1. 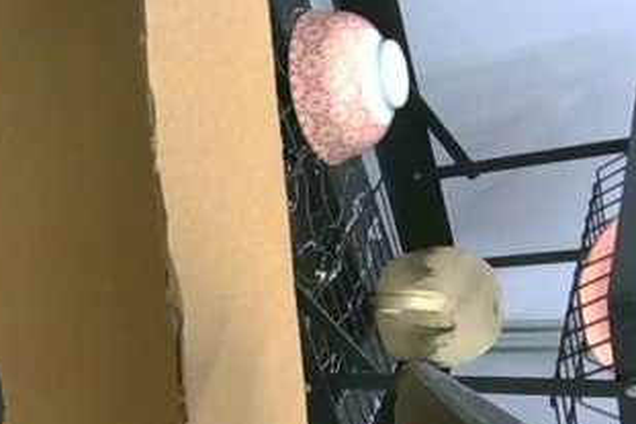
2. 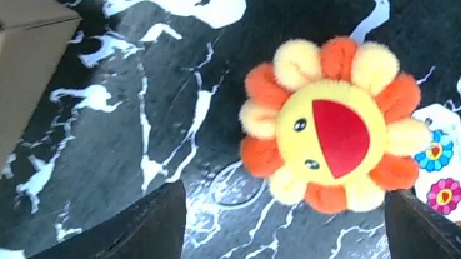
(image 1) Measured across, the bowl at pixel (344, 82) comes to 8.8 cm.
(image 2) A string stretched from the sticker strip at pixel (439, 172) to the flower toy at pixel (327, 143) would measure 5.9 cm.
